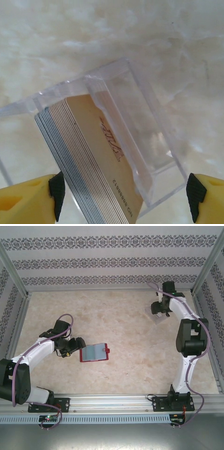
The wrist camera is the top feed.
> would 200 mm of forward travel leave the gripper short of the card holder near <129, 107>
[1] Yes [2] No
[2] No
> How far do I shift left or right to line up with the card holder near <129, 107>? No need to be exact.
4 mm to the right
